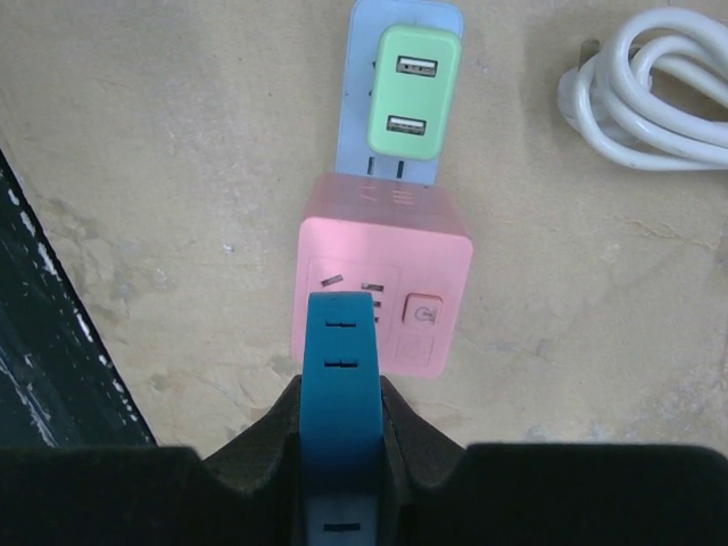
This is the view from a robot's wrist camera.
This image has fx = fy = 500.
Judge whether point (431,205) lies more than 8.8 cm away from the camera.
yep
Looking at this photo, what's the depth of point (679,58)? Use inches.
That's 7.6 in.
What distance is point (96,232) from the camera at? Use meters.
It's 0.261 m away.
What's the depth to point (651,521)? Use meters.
0.031 m from the camera.
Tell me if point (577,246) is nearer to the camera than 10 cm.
nope
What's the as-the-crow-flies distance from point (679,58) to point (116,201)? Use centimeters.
About 26.1 cm.
